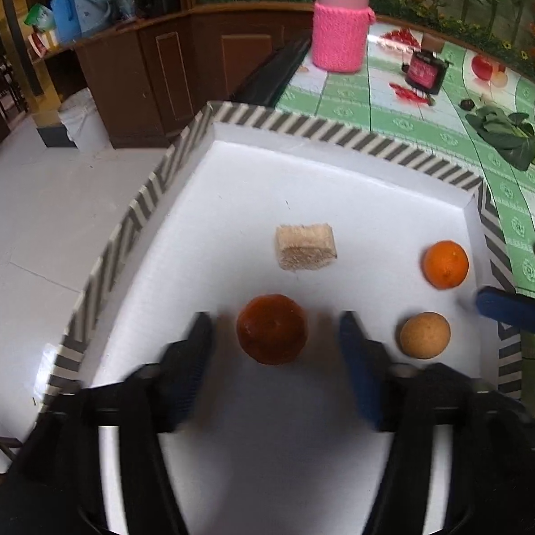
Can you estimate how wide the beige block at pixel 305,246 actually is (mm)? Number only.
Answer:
31
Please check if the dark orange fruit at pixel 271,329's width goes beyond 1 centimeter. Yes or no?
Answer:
Yes
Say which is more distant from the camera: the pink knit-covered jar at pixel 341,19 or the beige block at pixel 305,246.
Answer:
pink knit-covered jar
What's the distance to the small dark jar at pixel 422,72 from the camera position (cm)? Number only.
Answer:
29.5
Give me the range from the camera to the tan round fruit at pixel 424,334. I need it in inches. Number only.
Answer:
4.7
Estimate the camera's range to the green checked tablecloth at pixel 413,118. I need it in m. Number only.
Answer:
0.270
